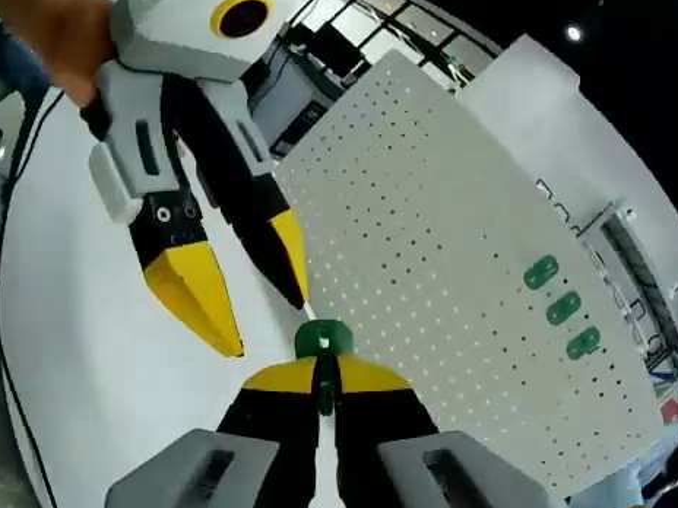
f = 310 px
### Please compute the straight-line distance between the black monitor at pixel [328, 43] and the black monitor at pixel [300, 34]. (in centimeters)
Approximately 27.2 cm.

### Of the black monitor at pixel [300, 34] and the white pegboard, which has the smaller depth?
The white pegboard.

